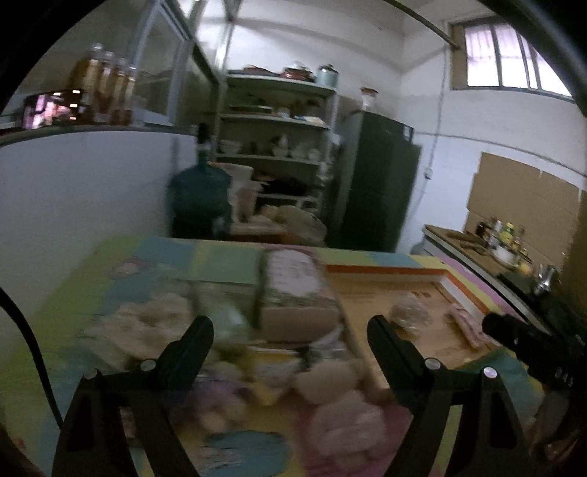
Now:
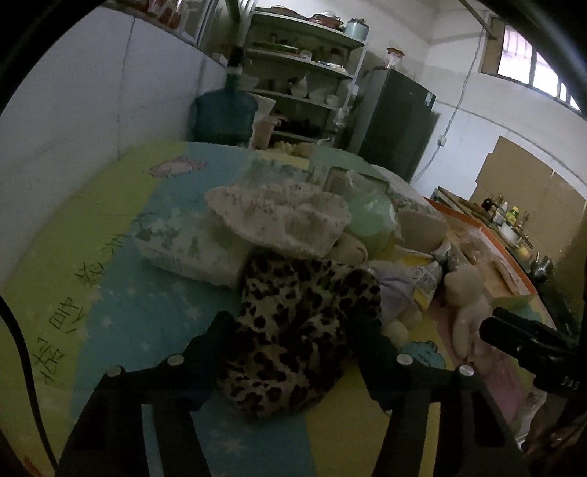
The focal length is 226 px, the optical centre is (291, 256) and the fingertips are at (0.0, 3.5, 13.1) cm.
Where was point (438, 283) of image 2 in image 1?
[290, 381]
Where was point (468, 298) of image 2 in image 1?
[325, 398]
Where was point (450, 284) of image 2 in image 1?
[299, 384]
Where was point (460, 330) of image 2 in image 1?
[314, 427]
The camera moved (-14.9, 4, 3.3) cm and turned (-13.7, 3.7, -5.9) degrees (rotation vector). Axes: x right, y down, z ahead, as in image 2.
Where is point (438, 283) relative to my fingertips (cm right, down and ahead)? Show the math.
In image 1: (290, 381)
Lens distortion: too large to triangulate
Estimated depth ~ 17.6 cm
Right of the camera ~ 13.7 cm
Down from the camera ~ 2.5 cm
Offset = (right, down, depth) - fingertips = (13.7, 2.5, 17.6) - (0.0, 3.5, 13.1) = (13.7, -1.0, 4.5) cm
Between the fingers? no
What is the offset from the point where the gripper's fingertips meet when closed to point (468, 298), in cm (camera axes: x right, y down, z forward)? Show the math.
In image 1: (325, 398)
Lens distortion: too large to triangulate
Estimated depth ~ 14.6 cm
Right of the camera ~ 15.1 cm
Down from the camera ~ 3.7 cm
Offset = (right, down, depth) - fingertips = (15.1, 3.7, 14.6) - (0.0, 3.5, 13.1) = (15.1, 0.2, 1.5) cm
Between the fingers? no
